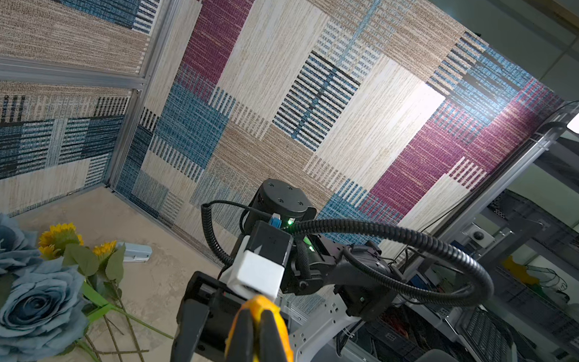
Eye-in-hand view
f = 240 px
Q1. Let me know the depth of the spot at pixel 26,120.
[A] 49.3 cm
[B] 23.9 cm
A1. [A] 49.3 cm

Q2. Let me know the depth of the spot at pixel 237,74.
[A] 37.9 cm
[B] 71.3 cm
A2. [B] 71.3 cm

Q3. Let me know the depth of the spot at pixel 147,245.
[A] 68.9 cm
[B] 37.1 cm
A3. [A] 68.9 cm

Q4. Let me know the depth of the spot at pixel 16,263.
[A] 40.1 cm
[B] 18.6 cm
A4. [B] 18.6 cm

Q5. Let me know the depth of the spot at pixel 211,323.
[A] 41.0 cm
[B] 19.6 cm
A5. [B] 19.6 cm

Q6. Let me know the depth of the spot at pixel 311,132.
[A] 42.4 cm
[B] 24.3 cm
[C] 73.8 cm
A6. [C] 73.8 cm

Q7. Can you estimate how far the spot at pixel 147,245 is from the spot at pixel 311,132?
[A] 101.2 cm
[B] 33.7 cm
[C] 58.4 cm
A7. [C] 58.4 cm

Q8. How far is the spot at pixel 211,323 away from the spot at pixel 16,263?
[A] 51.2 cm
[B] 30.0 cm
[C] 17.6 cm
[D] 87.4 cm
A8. [C] 17.6 cm

